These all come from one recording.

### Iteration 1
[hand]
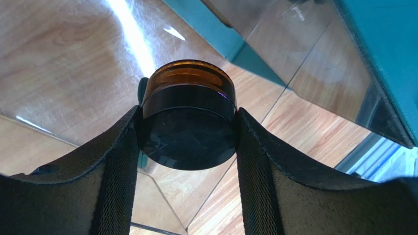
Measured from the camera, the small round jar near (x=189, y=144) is 132 mm away.

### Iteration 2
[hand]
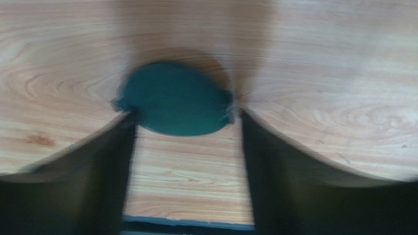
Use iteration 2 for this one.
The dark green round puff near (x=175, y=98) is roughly 57 mm across.

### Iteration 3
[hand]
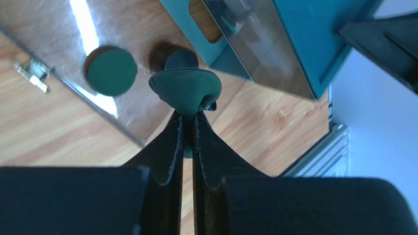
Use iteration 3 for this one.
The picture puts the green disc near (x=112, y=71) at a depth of 301 mm.
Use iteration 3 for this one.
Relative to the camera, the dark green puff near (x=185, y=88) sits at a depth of 132 mm.
